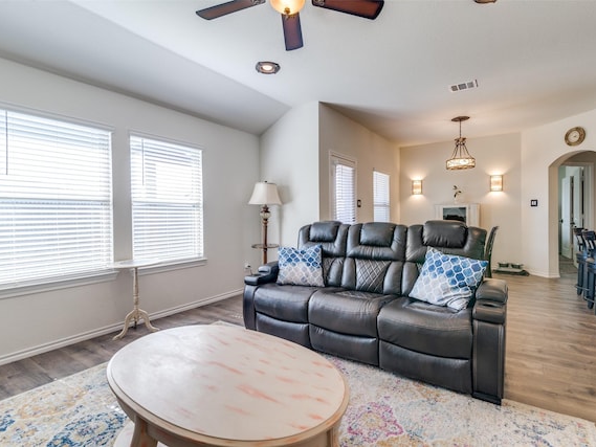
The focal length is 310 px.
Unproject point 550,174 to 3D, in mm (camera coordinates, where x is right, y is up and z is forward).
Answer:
(4526, 882, 5368)

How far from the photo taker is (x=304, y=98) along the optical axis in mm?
4253

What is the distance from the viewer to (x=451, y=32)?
2.68m

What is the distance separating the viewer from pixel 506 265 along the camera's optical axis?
19.4 ft

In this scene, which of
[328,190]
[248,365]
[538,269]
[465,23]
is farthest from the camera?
[538,269]

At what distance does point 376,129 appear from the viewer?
5.76 metres

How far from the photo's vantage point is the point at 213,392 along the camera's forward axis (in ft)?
4.39

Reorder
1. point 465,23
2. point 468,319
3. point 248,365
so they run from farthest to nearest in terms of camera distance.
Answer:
point 465,23 > point 468,319 > point 248,365

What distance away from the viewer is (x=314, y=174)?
4.35 metres

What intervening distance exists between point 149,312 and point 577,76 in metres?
5.69

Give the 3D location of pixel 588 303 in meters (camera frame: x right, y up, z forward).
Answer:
(3.60, -0.99, 3.70)

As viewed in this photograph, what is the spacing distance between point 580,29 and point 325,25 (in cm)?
221

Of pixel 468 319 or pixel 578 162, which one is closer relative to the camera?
pixel 468 319

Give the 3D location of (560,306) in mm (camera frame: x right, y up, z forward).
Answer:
(3327, -1046, 3784)

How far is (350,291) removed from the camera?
9.44ft

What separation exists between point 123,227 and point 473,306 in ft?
11.3

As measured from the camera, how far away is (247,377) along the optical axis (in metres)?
1.45

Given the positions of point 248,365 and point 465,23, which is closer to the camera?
point 248,365

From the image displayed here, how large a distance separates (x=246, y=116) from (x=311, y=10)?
7.20ft

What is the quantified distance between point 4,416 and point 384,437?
2300 millimetres

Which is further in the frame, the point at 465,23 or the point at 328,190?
the point at 328,190

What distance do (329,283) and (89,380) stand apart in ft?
6.90

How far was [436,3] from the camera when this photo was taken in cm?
234
